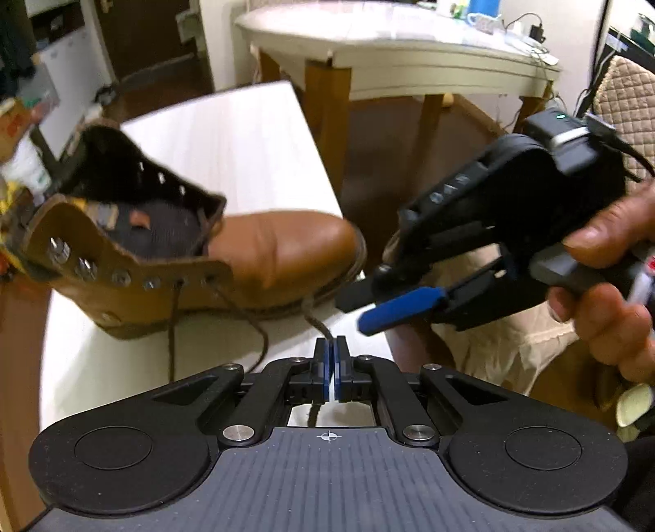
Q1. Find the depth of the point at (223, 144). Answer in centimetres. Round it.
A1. approximately 40 centimeters

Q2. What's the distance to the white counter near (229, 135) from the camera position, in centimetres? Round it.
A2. approximately 41 centimeters

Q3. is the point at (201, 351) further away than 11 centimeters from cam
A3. yes

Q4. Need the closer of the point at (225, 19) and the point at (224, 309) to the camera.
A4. the point at (224, 309)

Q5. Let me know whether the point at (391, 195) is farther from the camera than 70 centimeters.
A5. yes

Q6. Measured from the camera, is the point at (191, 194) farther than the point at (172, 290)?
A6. yes

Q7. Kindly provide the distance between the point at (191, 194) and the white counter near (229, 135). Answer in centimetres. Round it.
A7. approximately 25 centimeters

